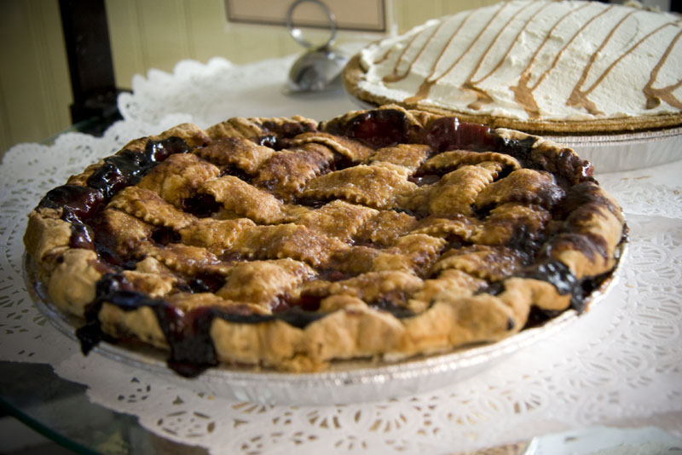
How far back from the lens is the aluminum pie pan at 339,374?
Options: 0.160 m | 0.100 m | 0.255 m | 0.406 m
0.406 m
